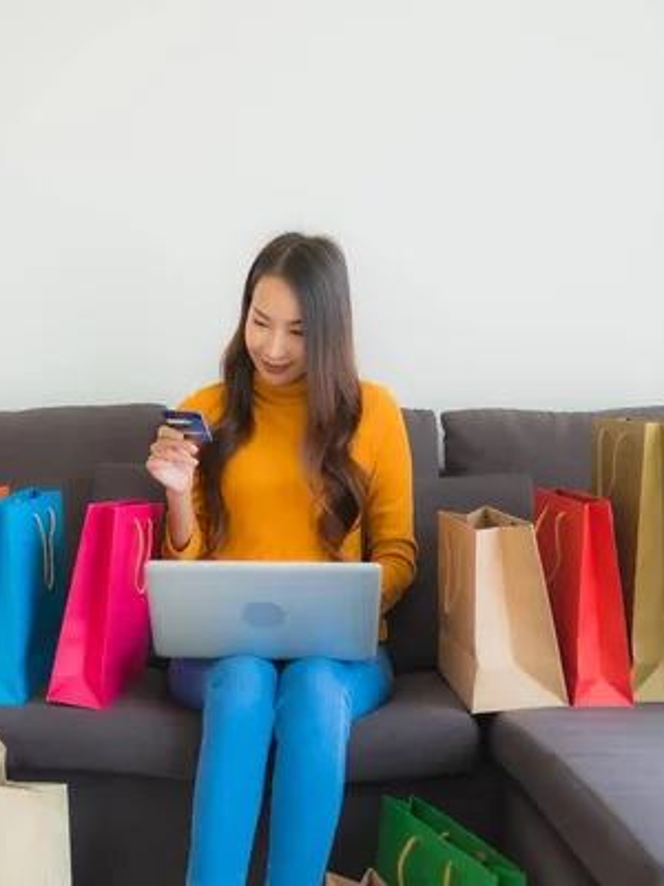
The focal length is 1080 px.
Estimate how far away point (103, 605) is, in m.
1.73
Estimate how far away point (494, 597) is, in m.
1.67
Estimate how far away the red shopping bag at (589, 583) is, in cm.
167.2
